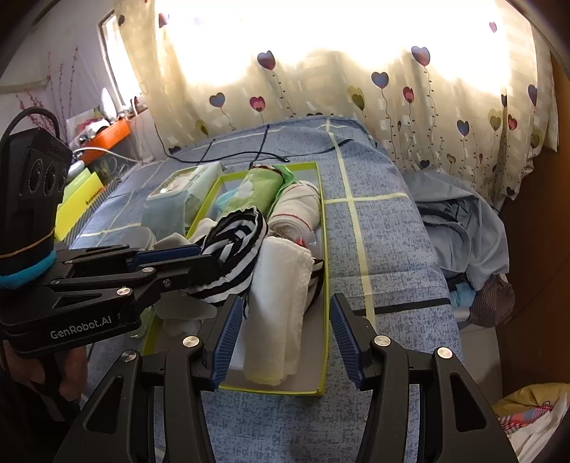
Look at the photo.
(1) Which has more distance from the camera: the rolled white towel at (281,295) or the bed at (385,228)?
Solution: the bed
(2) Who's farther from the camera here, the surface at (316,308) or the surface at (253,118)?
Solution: the surface at (253,118)
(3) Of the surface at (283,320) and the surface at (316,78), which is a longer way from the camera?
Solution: the surface at (316,78)
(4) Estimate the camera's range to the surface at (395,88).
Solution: 40.7 centimetres
